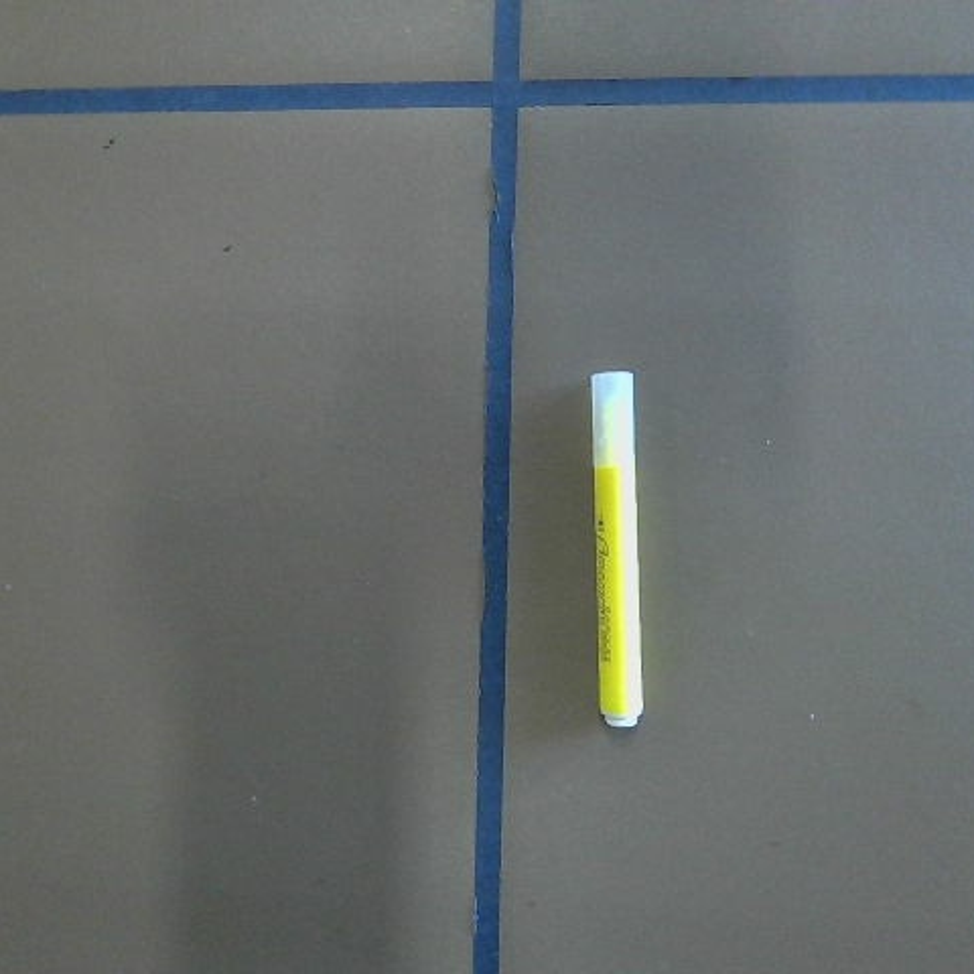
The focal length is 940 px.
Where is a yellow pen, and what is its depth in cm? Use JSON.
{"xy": [609, 386], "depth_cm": 35.1}
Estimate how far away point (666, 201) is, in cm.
36.1
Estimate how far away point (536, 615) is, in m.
0.36
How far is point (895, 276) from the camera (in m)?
0.35
